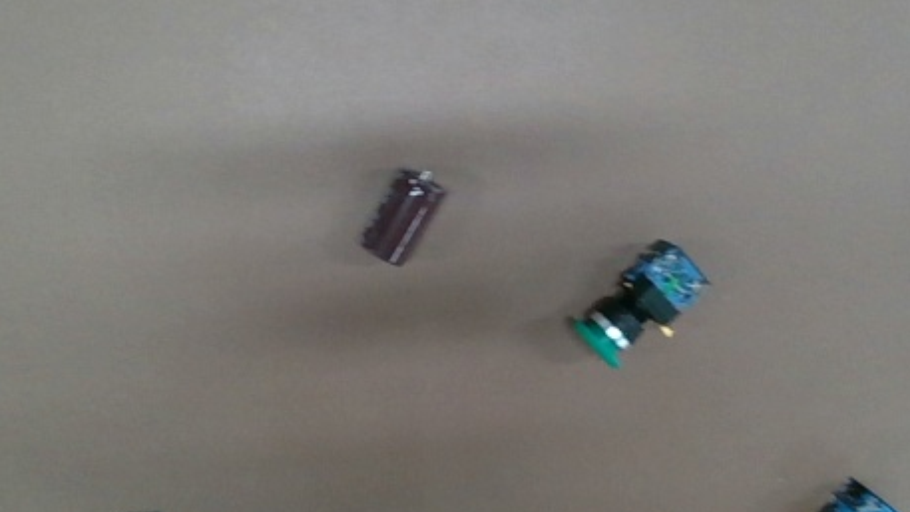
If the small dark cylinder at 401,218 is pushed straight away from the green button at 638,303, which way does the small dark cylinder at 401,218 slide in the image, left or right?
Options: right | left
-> left
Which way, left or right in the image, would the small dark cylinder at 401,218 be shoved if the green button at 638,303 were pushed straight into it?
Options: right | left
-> left
